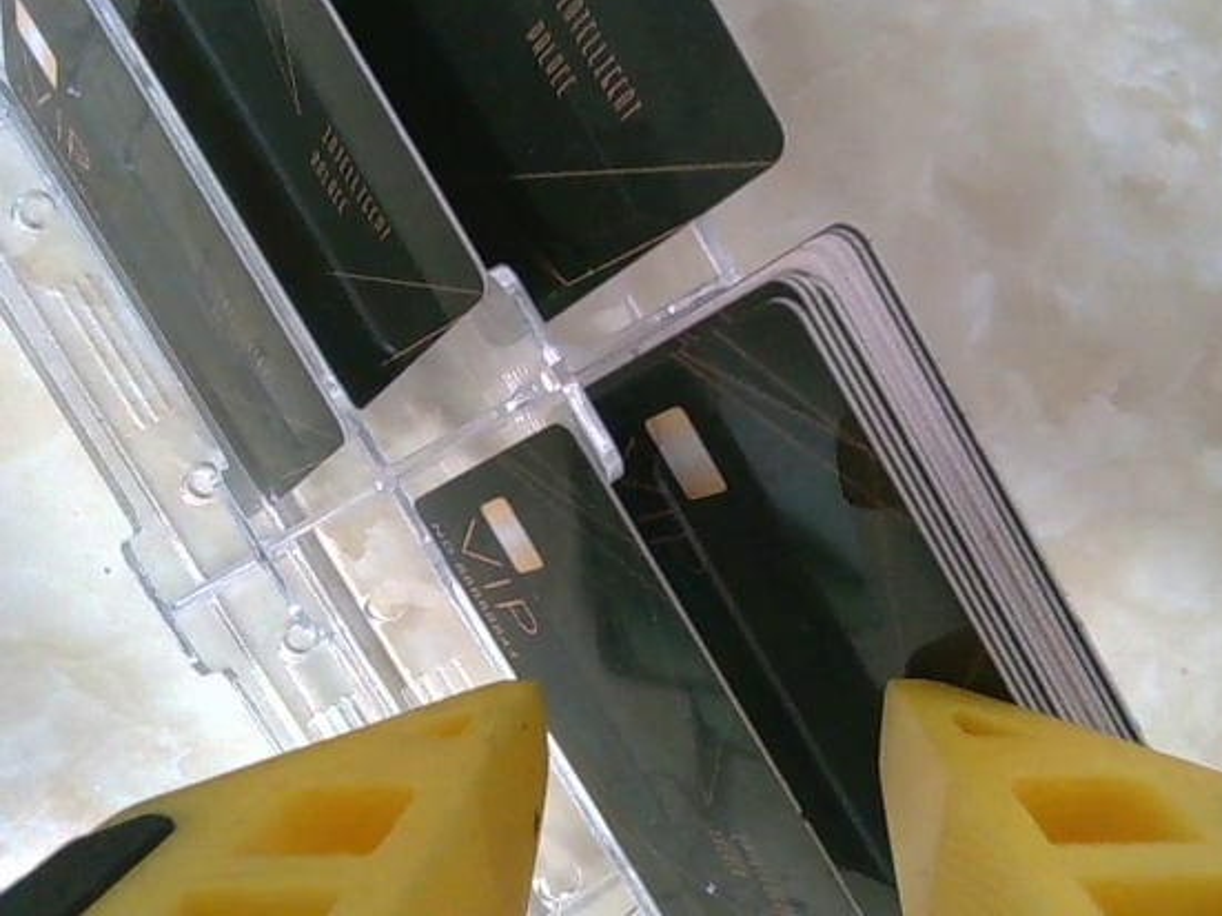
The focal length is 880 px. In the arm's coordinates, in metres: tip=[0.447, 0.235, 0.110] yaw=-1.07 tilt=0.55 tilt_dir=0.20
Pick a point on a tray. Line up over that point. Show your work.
Tray: pixel (211, 517)
Spot straight below the gripper: (697, 693)
Gap right in the image ~ -0.084 m
Gap up in the image ~ 0.017 m
Image right, in the arm's axes = (cos(yaw), sin(yaw)) = (cos(-1.07), sin(-1.07)) = (0.480, -0.877)
Image up, in the arm's axes = (-sin(yaw), cos(yaw)) = (0.877, 0.480)
Move = gap right * image right + gap up * image up = -0.084 * (0.480, -0.877) + 0.017 * (0.877, 0.480) = (-0.025, 0.082) m
Goal = tip + move = (0.447, 0.235) + (-0.025, 0.082) = (0.422, 0.317) m
Length of the move = sqrt((-0.025)**2 + 0.082**2) = 0.086 m
Lined up already (within 0.02 m)? 0.086 >= 0.02, so no
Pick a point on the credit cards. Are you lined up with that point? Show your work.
Credit cards: pixel (854, 495)
Spot straight below the gripper: (697, 693)
Gap right in the image ~ 0.012 m
Gap up in the image ~ 0.024 m
Image right, in the arm's axes = (cos(yaw), sin(yaw)) = (cos(-1.07), sin(-1.07)) = (0.480, -0.877)
Image up, in the arm's axes = (-sin(yaw), cos(yaw)) = (0.877, 0.480)
Move = gap right * image right + gap up * image up = 0.012 * (0.480, -0.877) + 0.024 * (0.877, 0.480) = (0.027, 0.001) m
Goal = tip + move = (0.447, 0.235) + (0.027, 0.001) = (0.474, 0.236) m
Length of the move = sqrt(0.027**2 + 0.001**2) = 0.027 m
Lined up (within 0.02 m)? 0.027 >= 0.02, so no
